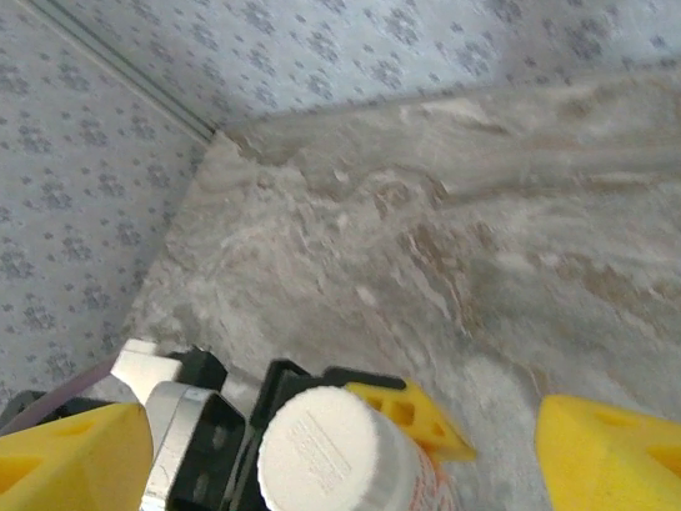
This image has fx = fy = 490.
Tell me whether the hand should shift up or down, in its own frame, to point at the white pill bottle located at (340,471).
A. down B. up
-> A. down
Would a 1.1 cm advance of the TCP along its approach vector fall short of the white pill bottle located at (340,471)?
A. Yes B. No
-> A. Yes
